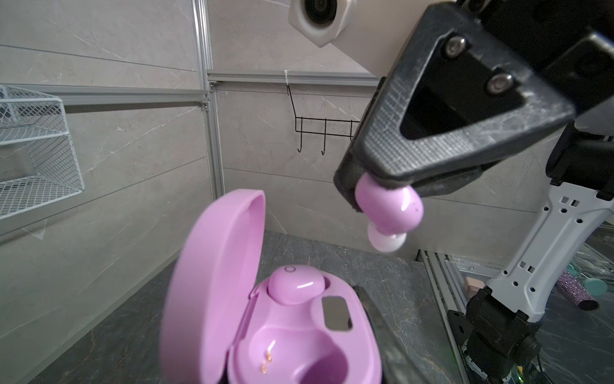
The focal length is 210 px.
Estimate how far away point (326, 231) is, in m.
0.77
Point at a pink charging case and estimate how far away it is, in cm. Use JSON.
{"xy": [259, 332], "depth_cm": 6.4}
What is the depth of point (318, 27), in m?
0.13
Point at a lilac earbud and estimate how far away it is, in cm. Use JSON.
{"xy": [393, 208], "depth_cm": 6.2}
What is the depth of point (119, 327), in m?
0.44
